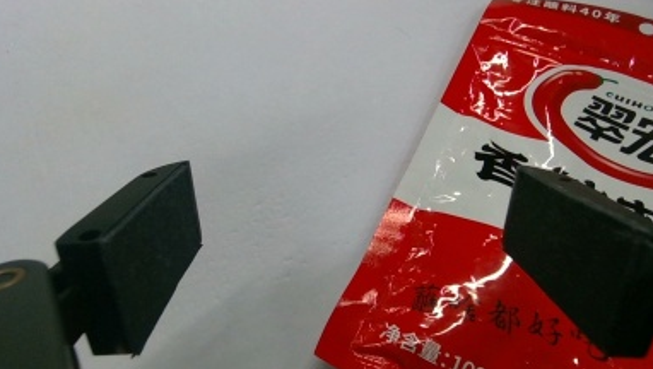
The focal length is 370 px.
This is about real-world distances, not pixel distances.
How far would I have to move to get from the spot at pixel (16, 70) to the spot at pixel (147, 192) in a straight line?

6.8 inches

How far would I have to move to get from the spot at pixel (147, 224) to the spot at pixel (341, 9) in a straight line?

7.6 inches

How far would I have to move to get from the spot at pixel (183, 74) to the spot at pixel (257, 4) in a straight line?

2.8 inches

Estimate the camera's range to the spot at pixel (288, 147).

6.7 inches

